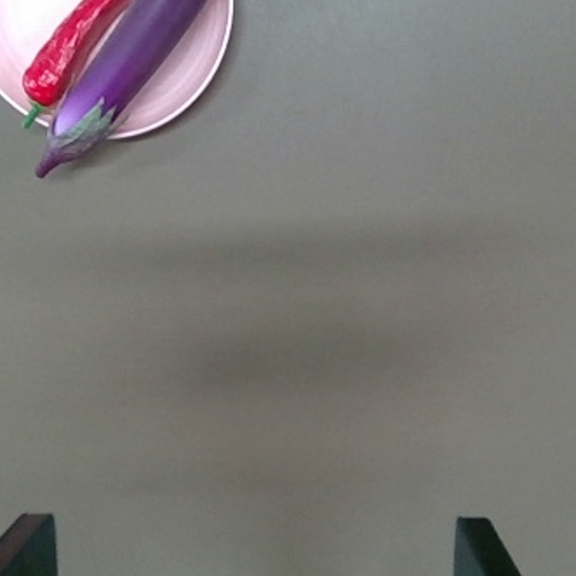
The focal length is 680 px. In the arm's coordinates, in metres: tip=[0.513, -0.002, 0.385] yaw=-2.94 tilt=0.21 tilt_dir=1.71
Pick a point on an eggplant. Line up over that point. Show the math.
Eggplant: at (159, 7)
Going straight down, the gripper lands at: (293, 209)
Error right in the picture ≈ -0.085 m
Error up in the picture ≈ 0.149 m
Picture right, in the arm's axes = (cos(yaw), sin(yaw)) = (cos(-2.94), sin(-2.94)) = (-0.980, -0.200)
Picture up, in the arm's axes = (-sin(yaw), cos(yaw)) = (0.200, -0.980)
Move = error right · picture right + error up · picture up = -0.085 · (-0.980, -0.200) + 0.149 · (0.200, -0.980) = (0.113, -0.129) m
Goal = tip + move = (0.513, -0.002) + (0.113, -0.129) = (0.626, -0.131) m
Distance to move = √(0.113² + (-0.129)²) = 0.171 m
Lined up before moving (within 0.02 m)? 0.171 ≥ 0.02, so no
